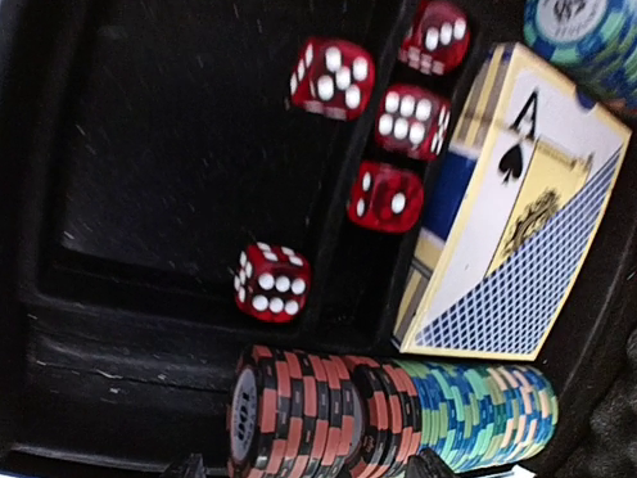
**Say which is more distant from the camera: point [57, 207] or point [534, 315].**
point [534, 315]

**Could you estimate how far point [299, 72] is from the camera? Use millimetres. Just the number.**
101

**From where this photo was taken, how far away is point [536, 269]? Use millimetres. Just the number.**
128

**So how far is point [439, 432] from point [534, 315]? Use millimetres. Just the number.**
54

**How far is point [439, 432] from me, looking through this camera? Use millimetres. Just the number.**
114

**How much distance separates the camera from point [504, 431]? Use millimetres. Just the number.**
126

